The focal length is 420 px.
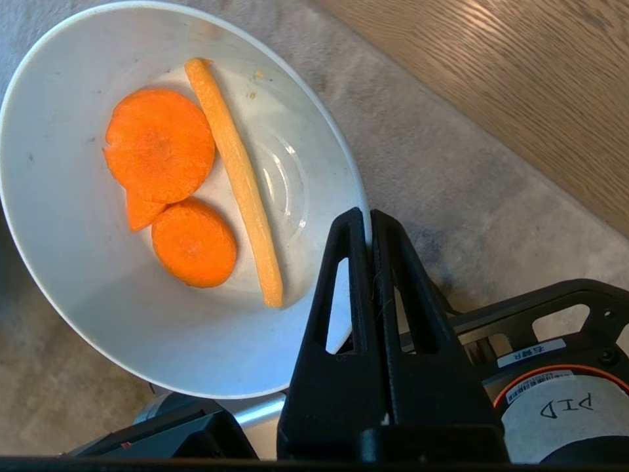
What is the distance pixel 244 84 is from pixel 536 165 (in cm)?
69.8

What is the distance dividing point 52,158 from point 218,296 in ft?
0.244

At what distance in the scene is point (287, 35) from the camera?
0.704 metres

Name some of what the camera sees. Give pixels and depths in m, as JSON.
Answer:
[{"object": "dish", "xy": [75, 275], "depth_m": 0.149}, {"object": "scraps", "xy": [164, 148], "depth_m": 0.150}]

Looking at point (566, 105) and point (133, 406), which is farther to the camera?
point (133, 406)

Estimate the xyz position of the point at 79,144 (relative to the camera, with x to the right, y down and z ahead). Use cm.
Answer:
(-8.0, -3.1, 14.6)

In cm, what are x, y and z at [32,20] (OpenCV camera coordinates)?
(-50.6, -38.7, 77.5)

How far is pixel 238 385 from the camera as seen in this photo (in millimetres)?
144

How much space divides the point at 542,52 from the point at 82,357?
3.733 feet

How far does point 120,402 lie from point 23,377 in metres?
0.260

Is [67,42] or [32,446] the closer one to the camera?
[67,42]

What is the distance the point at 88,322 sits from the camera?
0.147 meters

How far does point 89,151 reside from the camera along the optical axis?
5.87 inches

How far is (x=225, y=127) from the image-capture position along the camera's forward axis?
0.464ft

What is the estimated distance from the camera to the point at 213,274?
0.165 metres

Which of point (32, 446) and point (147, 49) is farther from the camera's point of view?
point (32, 446)

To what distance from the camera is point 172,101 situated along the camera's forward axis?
144 mm

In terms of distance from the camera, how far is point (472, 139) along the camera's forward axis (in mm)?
706
